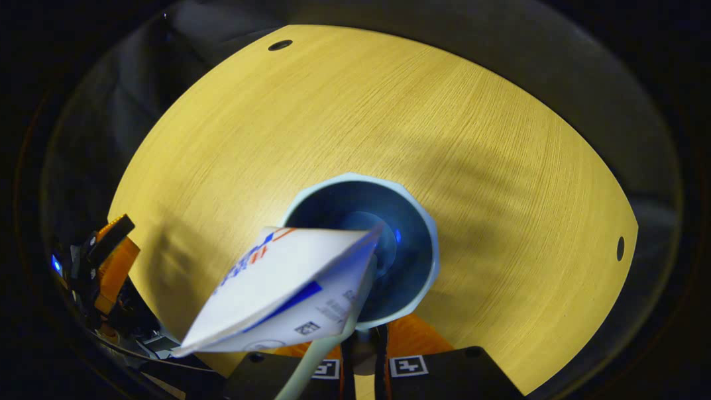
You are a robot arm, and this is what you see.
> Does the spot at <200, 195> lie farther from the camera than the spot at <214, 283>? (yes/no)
yes
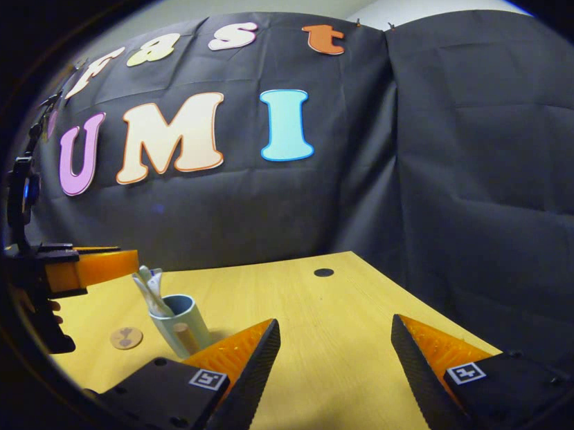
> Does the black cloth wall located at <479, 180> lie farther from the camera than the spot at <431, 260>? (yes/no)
no
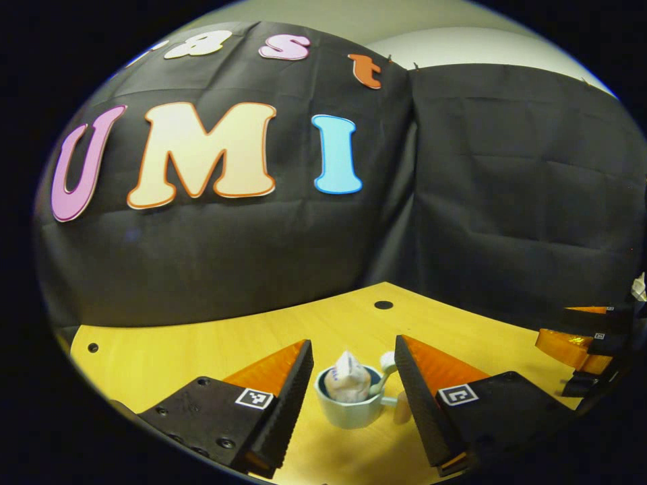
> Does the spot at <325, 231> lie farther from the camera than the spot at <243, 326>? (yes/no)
yes
